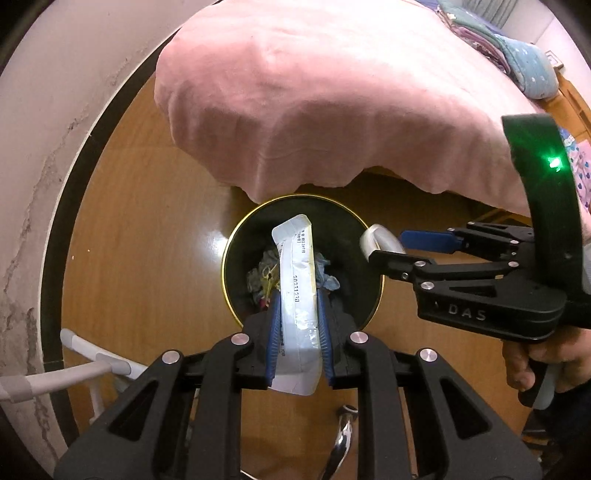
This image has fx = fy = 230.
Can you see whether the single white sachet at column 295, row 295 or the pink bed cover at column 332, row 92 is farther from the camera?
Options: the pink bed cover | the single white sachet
the pink bed cover
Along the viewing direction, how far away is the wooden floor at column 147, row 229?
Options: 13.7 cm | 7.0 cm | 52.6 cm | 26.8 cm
52.6 cm
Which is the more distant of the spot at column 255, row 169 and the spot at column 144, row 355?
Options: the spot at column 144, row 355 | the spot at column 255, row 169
the spot at column 144, row 355
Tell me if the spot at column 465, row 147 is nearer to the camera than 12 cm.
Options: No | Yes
No
